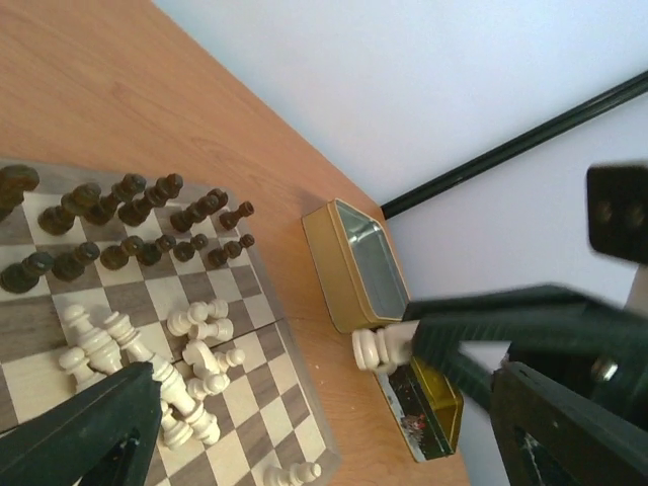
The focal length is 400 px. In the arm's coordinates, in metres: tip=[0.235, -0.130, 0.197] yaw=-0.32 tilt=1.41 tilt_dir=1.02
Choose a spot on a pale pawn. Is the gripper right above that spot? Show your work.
Pale pawn: pixel (95, 341)
Spot straight below the gripper: below the image
Error right in the image ≈ 0.000 m
Error up in the image ≈ 0.073 m
Image right, in the arm's axes = (cos(yaw), sin(yaw)) = (cos(-0.32), sin(-0.32)) = (0.949, -0.315)
Image up, in the arm's axes = (-sin(yaw), cos(yaw)) = (0.315, 0.949)
Move = error right × image right + error up × image up = 0.000 × (0.949, -0.315) + 0.073 × (0.315, 0.949) = (0.023, 0.069) m
New position = tip + move = (0.235, -0.130) + (0.023, 0.069) = (0.258, -0.061) m
Distance to move = √(0.023² + 0.069²) = 0.073 m
Lined up (within 0.02 m)? 0.073 ≥ 0.02, so no
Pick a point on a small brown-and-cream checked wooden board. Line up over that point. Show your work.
Small brown-and-cream checked wooden board: pixel (268, 414)
Spot straight below the gripper: below the image
Error right in the image ≈ 0.152 m
Error up in the image ≈ 0.099 m
Image right, in the arm's axes = (cos(yaw), sin(yaw)) = (cos(-0.32), sin(-0.32)) = (0.949, -0.315)
Image up, in the arm's axes = (-sin(yaw), cos(yaw)) = (0.315, 0.949)
Move = error right × image right + error up × image up = 0.152 × (0.949, -0.315) + 0.099 × (0.315, 0.949) = (0.175, 0.046) m
New position = tip + move = (0.235, -0.130) + (0.175, 0.046) = (0.410, -0.084) m
Distance to move = √(0.175² + 0.046²) = 0.181 m
Already lined up (within 0.02 m)? 0.181 ≥ 0.02, so no
